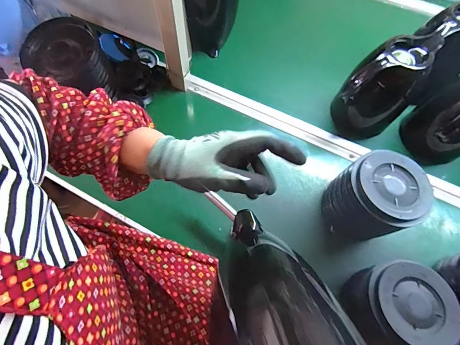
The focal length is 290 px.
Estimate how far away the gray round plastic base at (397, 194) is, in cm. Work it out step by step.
Endpoints: (352, 188), (432, 188)
Real size ~ 12.6 cm
Apparent size = 432 - 352 = 80 px
Distance = focal length * real size / apparent size = 290 * 12.6 / 80 = 45.7 cm
